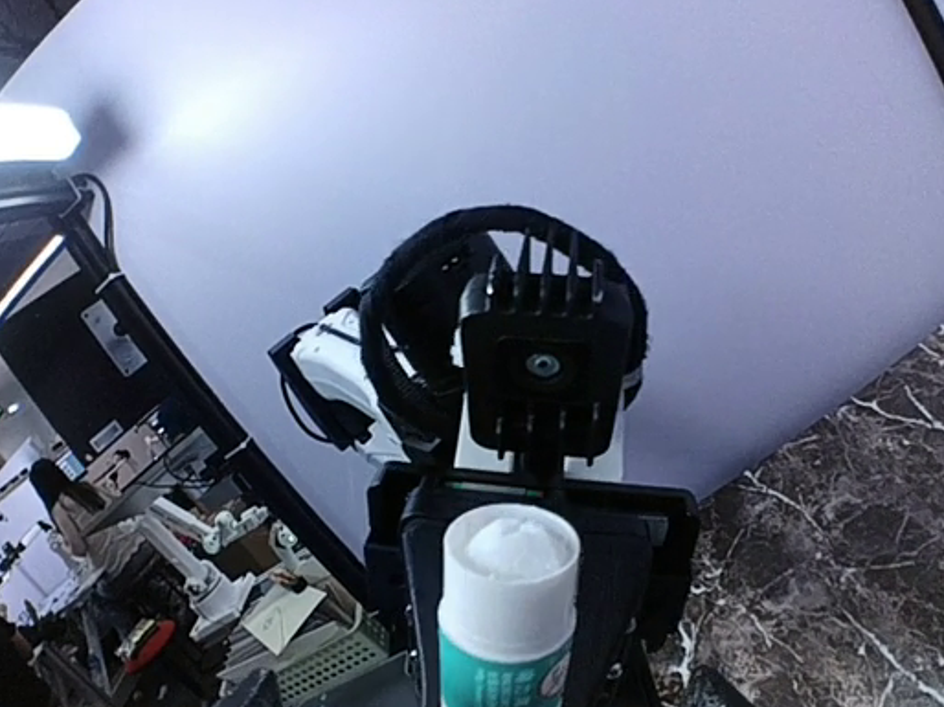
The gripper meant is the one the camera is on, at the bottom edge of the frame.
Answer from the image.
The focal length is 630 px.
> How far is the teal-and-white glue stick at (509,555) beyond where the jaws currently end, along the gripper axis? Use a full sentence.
Counting only the direction the gripper points, the teal-and-white glue stick is ahead of the jaw tips by 1.0 cm.
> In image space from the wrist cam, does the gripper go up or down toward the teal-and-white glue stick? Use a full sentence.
To point straight at the teal-and-white glue stick, the robot's hand shifts in its camera picture up.
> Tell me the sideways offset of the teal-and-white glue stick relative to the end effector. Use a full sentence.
The sideways correction needed to align the end effector with the teal-and-white glue stick is 0.4 cm to the right.
